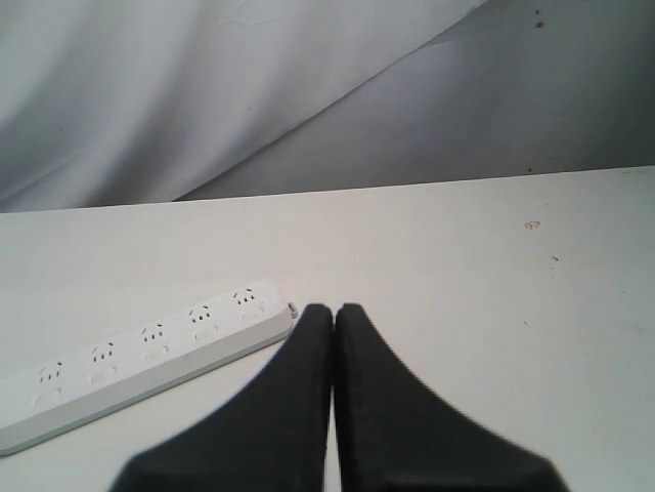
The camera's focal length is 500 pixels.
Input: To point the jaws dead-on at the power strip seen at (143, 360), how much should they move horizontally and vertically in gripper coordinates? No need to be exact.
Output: Move 15 cm to the left and 18 cm down.
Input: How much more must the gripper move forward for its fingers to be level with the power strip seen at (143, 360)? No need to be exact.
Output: Roughly 26 cm ahead of the tips.
